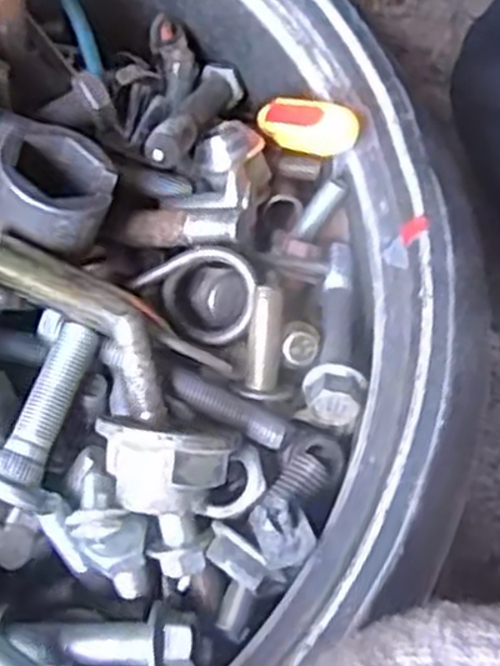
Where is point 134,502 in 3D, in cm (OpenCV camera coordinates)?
(-3.1, 4.6, 24.3)

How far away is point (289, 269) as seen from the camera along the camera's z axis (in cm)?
29.1

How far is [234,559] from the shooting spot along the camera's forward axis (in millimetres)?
244

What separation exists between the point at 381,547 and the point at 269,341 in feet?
0.226

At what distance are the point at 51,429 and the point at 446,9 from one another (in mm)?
427

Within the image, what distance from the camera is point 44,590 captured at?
0.883 feet

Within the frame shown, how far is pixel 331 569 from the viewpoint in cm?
23.5

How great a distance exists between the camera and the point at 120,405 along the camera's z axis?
10.73 inches

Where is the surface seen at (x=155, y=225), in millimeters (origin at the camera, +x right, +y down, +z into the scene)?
(-29, -33, 282)

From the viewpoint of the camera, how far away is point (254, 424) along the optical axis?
0.255 m

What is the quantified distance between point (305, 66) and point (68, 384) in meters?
0.133

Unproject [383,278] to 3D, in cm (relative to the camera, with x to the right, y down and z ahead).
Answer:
(3.9, -1.6, 27.4)

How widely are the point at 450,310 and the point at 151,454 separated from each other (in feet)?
0.296

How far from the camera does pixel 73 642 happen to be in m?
0.248

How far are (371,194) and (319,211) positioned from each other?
20mm

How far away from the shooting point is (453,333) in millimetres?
252

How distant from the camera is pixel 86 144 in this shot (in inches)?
10.27

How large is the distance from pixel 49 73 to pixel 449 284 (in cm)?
14.1
